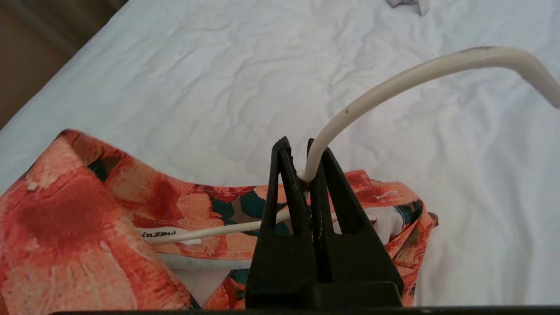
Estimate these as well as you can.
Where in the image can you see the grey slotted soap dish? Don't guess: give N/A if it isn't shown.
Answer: N/A
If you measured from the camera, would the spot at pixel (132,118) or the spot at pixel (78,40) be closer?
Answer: the spot at pixel (132,118)
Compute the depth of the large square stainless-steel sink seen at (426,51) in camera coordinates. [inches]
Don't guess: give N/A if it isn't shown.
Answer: N/A
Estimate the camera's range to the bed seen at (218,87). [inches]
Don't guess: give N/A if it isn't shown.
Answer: 20.9 inches
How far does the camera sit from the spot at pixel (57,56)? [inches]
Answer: 47.6 inches
